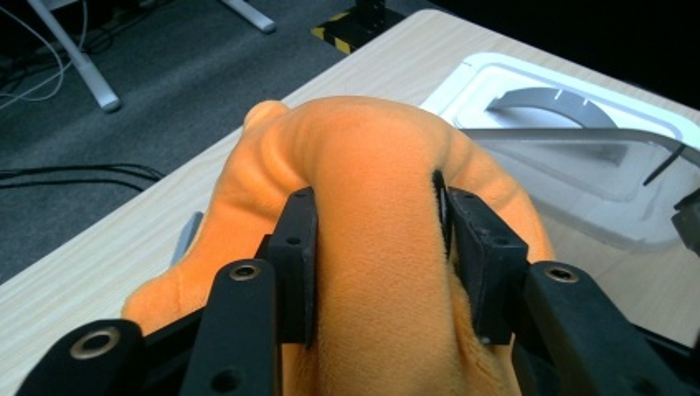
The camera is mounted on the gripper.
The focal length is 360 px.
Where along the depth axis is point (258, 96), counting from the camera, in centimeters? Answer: 142.7
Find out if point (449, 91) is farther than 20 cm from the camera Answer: yes
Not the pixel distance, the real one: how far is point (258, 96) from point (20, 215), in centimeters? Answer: 88.8
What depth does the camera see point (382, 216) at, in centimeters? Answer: 8.6
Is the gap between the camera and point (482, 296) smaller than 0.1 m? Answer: yes
